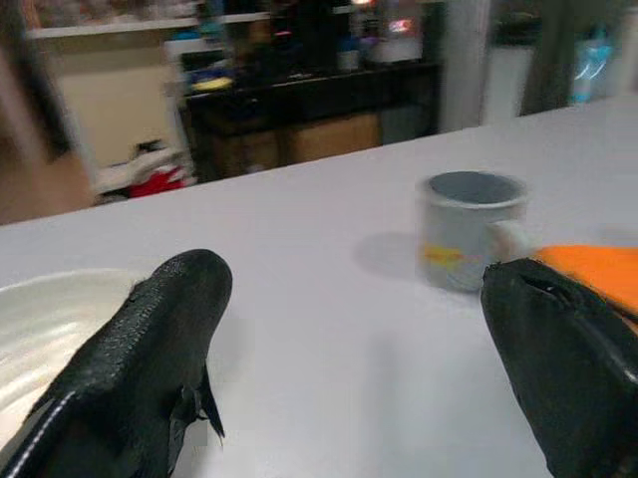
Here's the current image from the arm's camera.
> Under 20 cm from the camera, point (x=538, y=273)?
yes
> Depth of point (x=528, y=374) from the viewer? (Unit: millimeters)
Around 82 mm.
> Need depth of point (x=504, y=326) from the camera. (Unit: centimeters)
Looks like 9 cm.
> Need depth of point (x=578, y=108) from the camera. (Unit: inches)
I'd estimate 36 in.
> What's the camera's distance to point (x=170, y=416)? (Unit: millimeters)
69 mm, roughly.
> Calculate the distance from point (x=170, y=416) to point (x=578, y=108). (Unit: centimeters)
Somewhere around 110 cm.
